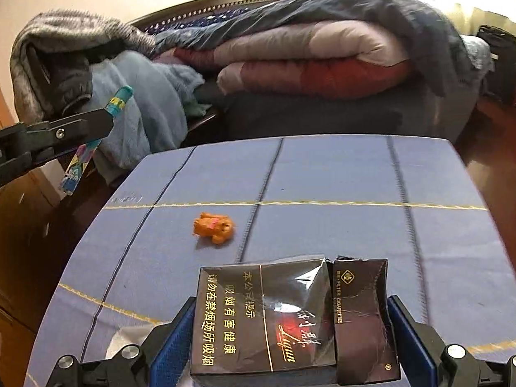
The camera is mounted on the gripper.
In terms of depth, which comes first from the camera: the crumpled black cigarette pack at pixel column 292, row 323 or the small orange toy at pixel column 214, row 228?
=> the crumpled black cigarette pack
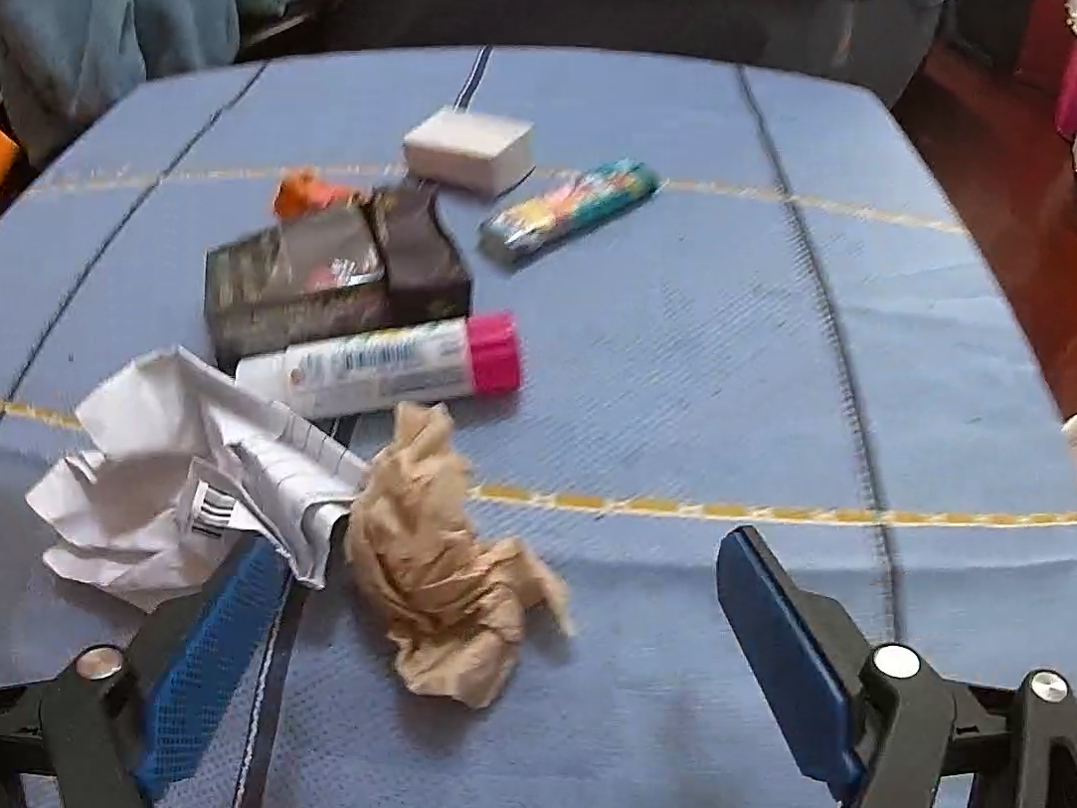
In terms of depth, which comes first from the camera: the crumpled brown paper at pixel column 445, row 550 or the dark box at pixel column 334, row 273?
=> the crumpled brown paper
